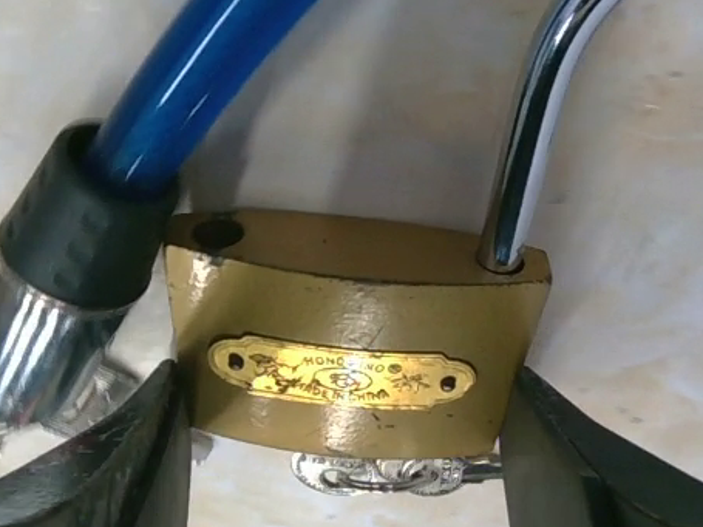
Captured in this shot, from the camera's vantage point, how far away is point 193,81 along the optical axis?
0.09 metres

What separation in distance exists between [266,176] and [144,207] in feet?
0.08

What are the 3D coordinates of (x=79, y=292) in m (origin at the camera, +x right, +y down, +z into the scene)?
(-0.042, 0.005, 0.105)

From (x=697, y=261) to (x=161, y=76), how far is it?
0.10 meters

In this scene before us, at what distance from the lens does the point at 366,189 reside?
4.70 inches

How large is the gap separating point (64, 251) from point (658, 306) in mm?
110

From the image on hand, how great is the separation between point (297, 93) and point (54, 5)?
0.124 ft

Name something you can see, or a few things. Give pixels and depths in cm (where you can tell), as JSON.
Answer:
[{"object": "padlock", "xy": [356, 356], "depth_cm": 11.3}, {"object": "blue cable", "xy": [240, 16]}]

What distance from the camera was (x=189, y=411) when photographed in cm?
11.1

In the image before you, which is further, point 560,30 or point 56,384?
point 56,384

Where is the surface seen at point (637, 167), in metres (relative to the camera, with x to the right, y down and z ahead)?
(0.050, -0.017, 0.113)

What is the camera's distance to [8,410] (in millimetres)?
123

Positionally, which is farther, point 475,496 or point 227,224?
point 475,496

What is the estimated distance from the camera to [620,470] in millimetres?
84

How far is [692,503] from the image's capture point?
0.233 ft

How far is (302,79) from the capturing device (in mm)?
107

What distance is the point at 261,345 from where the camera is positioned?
0.11 metres

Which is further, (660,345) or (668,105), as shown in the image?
(660,345)
